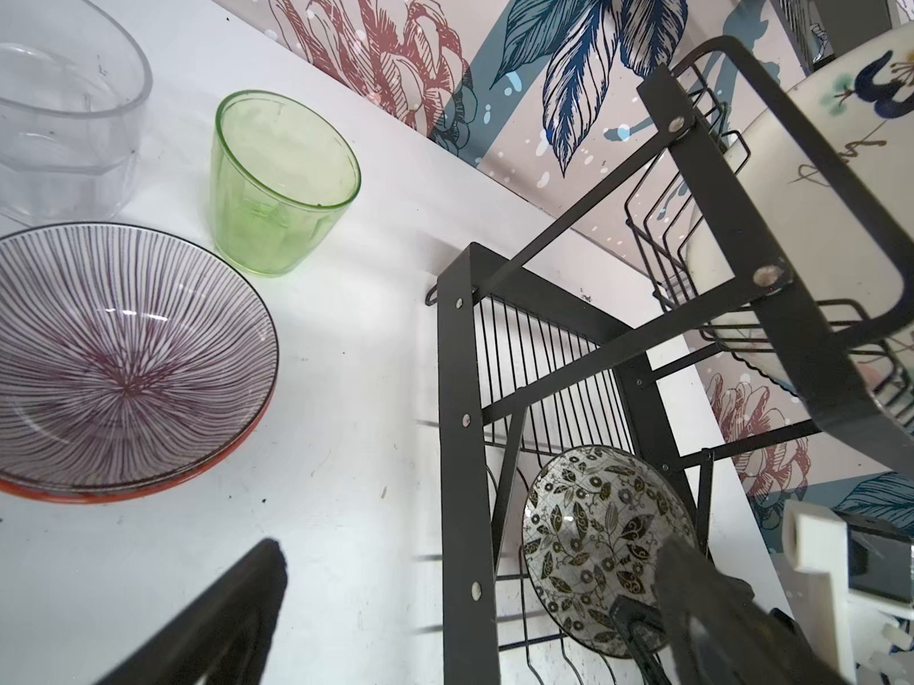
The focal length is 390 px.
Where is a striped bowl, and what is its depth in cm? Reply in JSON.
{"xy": [94, 355], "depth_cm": 18.6}
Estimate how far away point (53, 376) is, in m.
0.173
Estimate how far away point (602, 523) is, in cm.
28.0
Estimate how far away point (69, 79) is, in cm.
21.3
